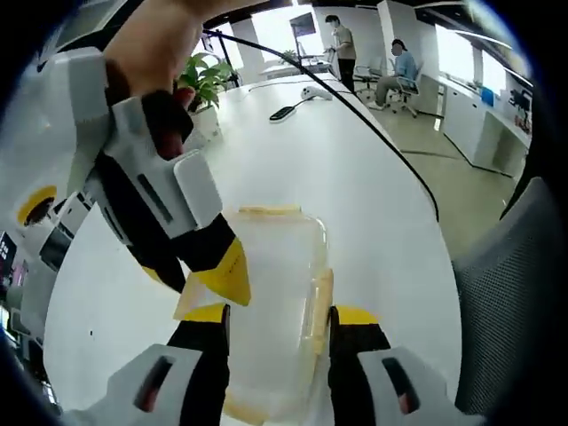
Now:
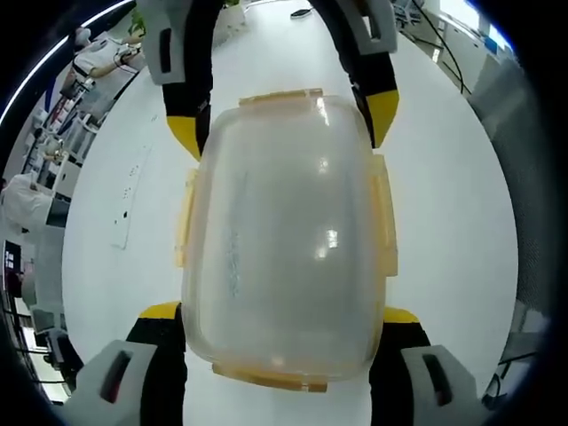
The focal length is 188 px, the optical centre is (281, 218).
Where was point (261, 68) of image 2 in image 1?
hidden
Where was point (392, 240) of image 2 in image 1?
moved
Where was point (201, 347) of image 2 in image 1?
out of view
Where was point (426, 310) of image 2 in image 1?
out of view
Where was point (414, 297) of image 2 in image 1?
out of view
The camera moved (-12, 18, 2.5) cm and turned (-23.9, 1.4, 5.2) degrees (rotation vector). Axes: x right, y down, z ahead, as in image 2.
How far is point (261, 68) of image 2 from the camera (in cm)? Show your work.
Match in image 1: hidden, so can't triangulate
Estimated depth ≈ 24.5 cm
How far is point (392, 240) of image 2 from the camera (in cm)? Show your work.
Match in image 1: it moved, so can't triangulate
Estimated depth ≈ 7.7 cm
